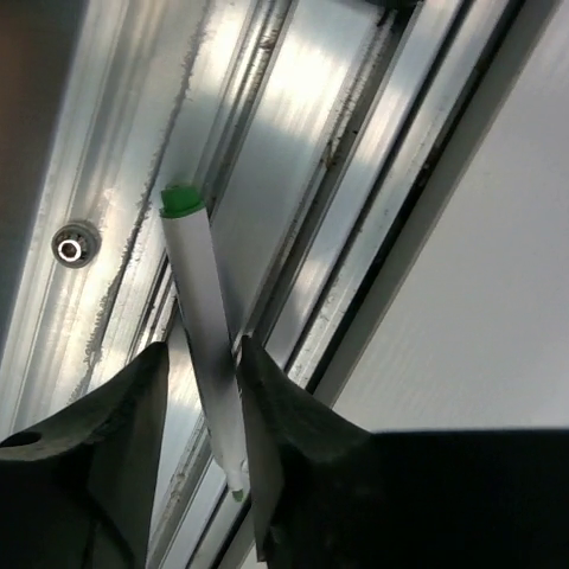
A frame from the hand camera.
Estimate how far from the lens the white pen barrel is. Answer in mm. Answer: Roughly 139 mm from the viewpoint.
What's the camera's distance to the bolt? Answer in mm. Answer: The bolt sits about 138 mm away.
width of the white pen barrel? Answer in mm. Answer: My estimate is 12 mm.
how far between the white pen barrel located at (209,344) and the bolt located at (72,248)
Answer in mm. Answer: 49 mm
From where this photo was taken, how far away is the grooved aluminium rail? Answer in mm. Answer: That's 132 mm.
